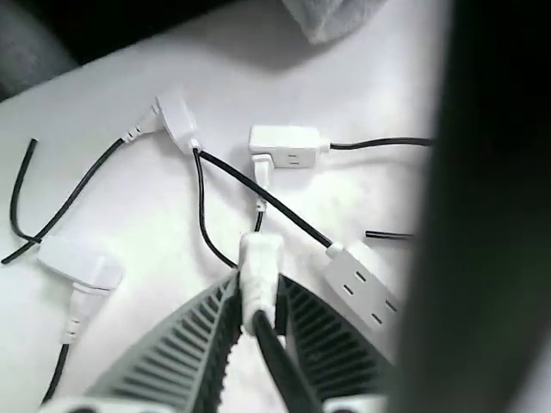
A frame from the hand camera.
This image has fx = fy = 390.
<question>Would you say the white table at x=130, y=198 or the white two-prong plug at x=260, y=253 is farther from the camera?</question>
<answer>white table</answer>
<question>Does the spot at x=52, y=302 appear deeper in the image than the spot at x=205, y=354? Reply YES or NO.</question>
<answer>YES.</answer>
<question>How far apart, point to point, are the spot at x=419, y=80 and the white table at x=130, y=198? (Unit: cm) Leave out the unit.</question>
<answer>20.3</answer>
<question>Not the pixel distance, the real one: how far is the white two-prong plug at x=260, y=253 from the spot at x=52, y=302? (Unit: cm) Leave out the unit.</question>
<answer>18.6</answer>
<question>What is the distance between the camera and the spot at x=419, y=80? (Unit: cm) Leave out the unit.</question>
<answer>25.2</answer>
